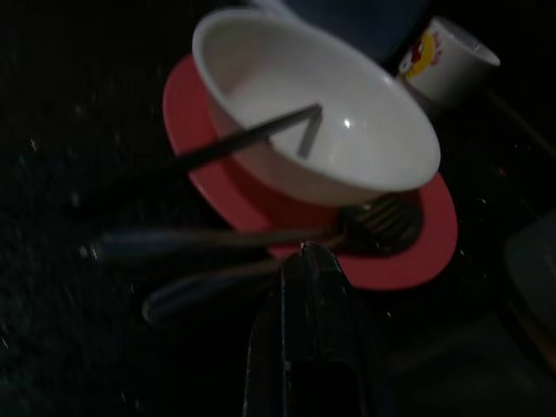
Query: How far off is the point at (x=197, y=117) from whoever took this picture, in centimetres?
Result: I'd estimate 19.2 cm.
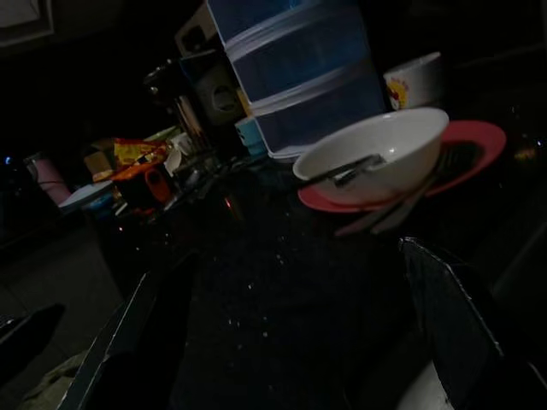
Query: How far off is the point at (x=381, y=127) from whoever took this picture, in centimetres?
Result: I'd estimate 43.3 cm.
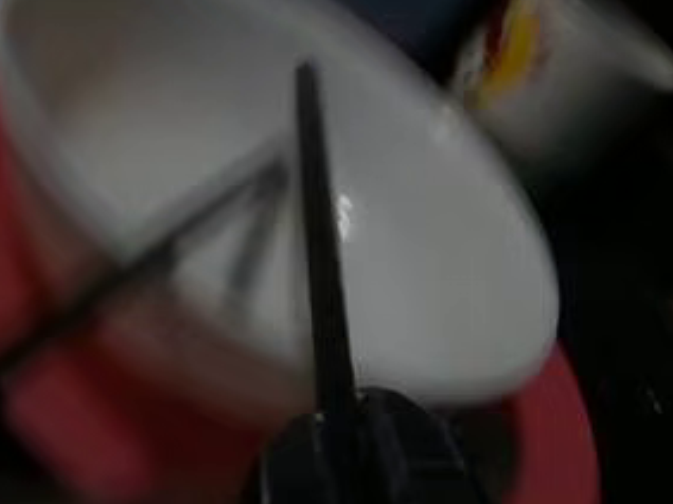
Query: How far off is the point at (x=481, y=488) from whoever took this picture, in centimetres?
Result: I'd estimate 8.3 cm.
